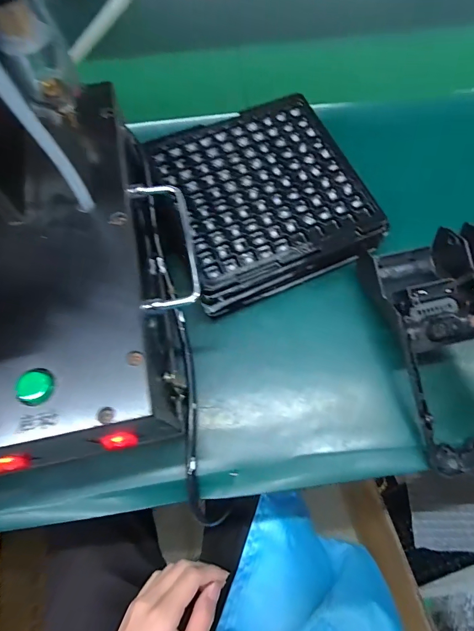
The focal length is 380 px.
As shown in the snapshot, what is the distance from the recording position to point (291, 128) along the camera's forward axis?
0.346 meters

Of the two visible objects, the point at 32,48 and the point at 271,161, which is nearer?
the point at 32,48

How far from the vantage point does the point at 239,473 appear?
27.4 centimetres

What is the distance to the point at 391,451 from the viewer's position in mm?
276

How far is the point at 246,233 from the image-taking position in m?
0.306

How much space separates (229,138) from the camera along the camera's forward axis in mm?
344

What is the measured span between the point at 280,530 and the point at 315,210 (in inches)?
14.62

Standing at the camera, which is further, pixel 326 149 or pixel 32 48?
pixel 326 149

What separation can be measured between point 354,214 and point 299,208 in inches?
1.75

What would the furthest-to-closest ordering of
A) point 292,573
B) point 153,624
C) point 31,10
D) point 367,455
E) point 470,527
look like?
point 470,527
point 292,573
point 153,624
point 367,455
point 31,10

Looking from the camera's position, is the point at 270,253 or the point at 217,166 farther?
the point at 217,166

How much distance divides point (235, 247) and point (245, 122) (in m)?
0.133

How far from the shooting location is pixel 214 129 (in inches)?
13.70

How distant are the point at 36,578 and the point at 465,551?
0.740 meters

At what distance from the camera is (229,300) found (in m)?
0.297

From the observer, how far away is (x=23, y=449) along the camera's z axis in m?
0.232

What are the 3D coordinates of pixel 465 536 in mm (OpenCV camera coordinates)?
(425, 409, 683)

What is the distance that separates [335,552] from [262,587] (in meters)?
0.128

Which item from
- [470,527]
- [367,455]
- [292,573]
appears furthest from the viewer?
[470,527]

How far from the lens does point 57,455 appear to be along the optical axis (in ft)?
0.831

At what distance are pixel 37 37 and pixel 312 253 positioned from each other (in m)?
0.205

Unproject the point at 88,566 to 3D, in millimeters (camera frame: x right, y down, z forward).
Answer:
(-172, 291, 443)

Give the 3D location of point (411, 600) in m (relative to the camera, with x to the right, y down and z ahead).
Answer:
(0.267, 0.435, 0.563)
